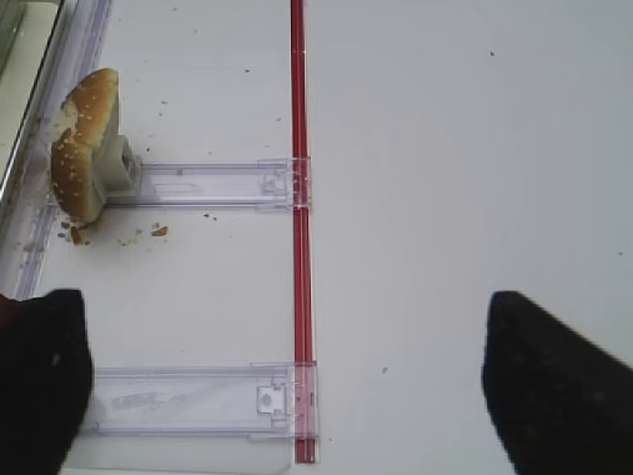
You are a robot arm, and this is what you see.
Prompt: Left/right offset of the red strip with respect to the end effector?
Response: Right: 1.0 centimetres.

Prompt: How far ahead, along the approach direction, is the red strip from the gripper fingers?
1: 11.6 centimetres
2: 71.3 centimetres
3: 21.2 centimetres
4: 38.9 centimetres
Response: 3

